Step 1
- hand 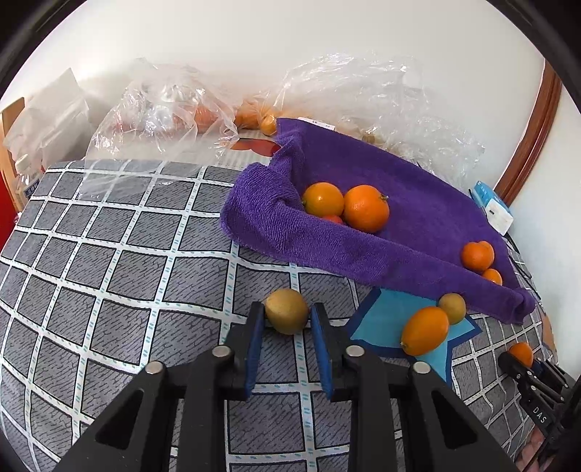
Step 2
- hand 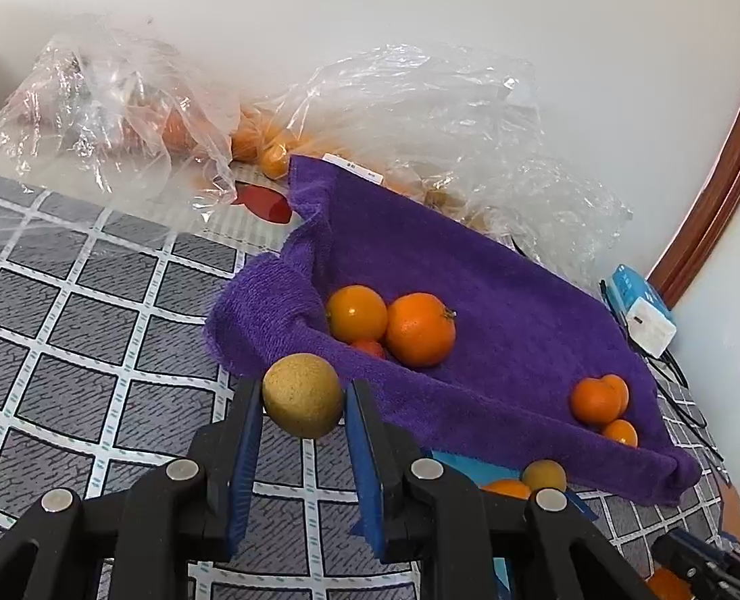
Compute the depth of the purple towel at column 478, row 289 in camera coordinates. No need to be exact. roughly 35 centimeters
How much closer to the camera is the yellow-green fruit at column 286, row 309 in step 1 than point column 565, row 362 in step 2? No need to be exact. 22 centimeters
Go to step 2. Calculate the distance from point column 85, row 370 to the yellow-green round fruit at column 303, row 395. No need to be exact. roughly 10 centimeters
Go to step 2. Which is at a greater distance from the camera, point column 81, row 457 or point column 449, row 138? point column 449, row 138
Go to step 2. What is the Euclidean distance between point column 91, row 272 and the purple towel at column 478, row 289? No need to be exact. roughly 29 centimeters
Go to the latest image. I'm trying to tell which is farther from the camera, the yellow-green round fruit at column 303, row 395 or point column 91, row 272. point column 91, row 272
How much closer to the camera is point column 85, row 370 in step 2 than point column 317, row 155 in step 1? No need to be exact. 11 centimeters
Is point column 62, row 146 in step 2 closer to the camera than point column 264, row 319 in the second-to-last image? no
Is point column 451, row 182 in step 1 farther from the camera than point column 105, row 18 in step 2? yes
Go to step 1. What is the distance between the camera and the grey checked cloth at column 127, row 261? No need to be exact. roughly 12 centimeters
